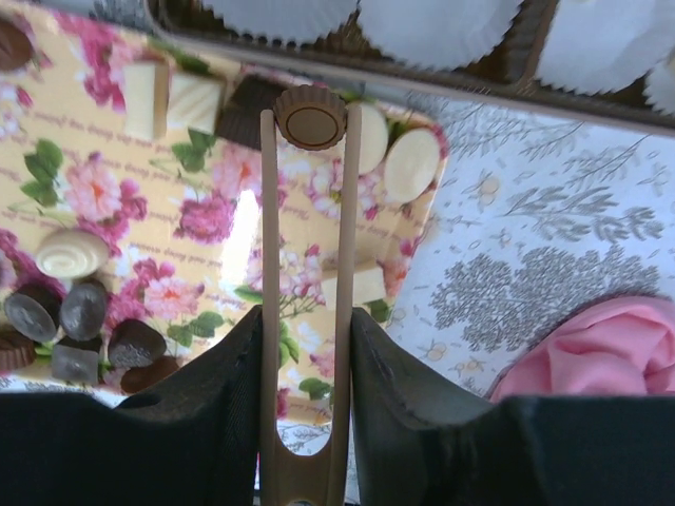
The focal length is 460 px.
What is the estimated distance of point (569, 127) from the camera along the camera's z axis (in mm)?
262

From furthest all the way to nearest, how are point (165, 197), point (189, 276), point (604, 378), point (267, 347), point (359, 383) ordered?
point (604, 378) > point (189, 276) > point (165, 197) > point (267, 347) > point (359, 383)

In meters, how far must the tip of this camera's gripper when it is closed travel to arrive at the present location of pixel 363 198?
0.126

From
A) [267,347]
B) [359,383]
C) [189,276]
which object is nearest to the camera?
[359,383]

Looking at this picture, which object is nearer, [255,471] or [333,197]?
[255,471]

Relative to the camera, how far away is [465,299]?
0.992 ft

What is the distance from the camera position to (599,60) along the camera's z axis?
242mm

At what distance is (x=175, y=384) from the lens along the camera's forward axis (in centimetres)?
8.1

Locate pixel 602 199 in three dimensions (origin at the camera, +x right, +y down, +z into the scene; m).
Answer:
(0.159, -0.032, 0.284)

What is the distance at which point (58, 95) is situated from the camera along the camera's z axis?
0.718 ft

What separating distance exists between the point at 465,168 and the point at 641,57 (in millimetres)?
97

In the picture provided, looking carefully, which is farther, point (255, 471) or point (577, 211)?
point (577, 211)

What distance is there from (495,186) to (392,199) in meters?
0.061

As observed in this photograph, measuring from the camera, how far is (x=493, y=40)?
0.713ft

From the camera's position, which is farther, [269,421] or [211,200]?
[211,200]

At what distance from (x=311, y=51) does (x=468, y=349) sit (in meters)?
0.220

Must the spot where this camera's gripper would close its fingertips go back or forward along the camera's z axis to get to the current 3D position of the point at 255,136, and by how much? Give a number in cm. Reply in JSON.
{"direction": "forward", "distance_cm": 7.4}

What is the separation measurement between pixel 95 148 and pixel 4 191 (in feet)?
0.187

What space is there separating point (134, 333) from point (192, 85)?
0.494 ft

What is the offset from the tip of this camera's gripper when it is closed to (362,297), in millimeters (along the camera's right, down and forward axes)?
(24, 6, 122)

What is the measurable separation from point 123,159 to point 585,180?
0.263 meters

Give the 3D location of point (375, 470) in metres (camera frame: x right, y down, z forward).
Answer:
(0.006, 0.036, 0.075)

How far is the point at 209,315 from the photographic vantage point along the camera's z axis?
0.280 metres

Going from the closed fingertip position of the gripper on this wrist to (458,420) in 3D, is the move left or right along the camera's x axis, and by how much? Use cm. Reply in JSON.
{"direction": "right", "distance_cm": 2.1}

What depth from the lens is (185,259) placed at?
262 mm

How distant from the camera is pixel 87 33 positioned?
8.14 inches

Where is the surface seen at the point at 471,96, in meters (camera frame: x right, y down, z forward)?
(0.055, -0.065, 0.192)
